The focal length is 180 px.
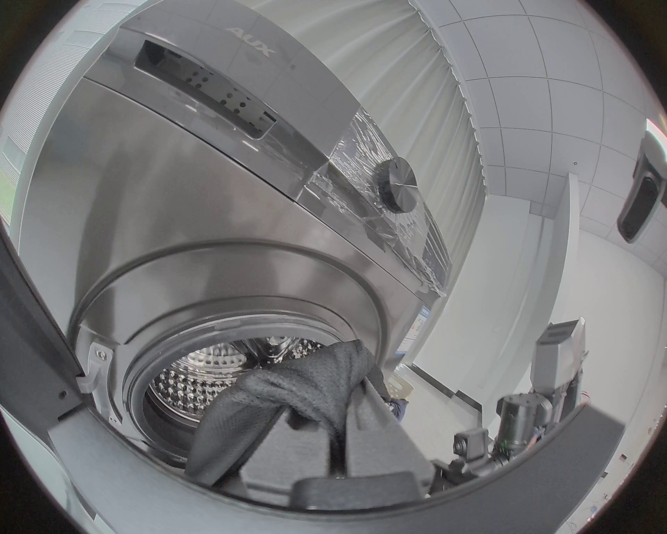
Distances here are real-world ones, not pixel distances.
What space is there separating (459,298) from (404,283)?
237.4 centimetres

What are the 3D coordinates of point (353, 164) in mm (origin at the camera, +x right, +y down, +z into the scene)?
(18, -86, 139)

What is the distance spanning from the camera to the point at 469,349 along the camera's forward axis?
1.729 meters

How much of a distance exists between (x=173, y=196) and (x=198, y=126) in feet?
0.152

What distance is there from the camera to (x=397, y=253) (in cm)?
21.6

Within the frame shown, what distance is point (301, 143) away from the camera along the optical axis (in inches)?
4.37

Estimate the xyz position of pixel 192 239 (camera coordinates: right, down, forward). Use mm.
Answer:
(-93, -18, 101)

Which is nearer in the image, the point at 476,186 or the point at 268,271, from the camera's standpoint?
the point at 268,271

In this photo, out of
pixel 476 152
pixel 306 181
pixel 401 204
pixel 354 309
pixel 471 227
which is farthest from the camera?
pixel 471 227

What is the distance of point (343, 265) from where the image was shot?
6.99 inches

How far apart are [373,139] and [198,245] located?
17.7cm

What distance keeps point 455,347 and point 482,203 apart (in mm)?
2021

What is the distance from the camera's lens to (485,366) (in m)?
1.551

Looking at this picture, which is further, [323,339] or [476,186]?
[476,186]

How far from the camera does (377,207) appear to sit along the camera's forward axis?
6.52 inches

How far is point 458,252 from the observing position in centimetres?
186.1

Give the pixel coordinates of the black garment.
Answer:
[298, 390]

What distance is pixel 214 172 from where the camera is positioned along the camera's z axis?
9.3cm
